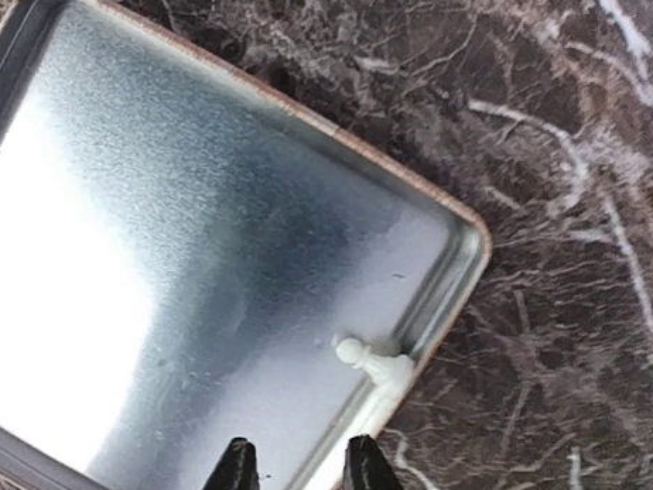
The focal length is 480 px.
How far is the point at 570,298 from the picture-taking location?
0.169 metres

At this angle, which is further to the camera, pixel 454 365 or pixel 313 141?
pixel 454 365

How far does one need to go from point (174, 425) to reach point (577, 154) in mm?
174

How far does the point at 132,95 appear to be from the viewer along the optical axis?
0.136 metres

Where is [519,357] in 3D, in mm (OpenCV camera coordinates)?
(73, 43, 171)

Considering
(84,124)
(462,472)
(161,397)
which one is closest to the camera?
(84,124)

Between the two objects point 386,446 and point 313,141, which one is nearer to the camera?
point 313,141

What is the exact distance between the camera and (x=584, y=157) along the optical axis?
0.524 feet

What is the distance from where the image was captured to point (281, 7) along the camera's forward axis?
13.8 cm

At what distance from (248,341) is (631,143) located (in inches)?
6.34

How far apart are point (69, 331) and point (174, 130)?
0.077 m

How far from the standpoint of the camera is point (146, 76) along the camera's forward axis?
0.444ft

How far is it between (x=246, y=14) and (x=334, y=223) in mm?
71

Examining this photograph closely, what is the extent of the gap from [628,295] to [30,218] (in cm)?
22.6

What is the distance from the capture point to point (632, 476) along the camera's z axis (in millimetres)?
196

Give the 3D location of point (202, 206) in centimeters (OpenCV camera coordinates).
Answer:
(-3.8, -1.2, 14.6)

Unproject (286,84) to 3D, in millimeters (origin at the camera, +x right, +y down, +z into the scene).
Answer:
(-12, -49, 142)

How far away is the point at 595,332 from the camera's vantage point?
174mm

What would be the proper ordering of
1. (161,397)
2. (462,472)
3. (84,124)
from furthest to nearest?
(462,472) > (161,397) > (84,124)

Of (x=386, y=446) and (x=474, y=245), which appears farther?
(x=386, y=446)

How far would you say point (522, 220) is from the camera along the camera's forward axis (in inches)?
6.33

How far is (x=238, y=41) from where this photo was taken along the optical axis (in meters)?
0.138

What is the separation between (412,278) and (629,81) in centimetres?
11.7
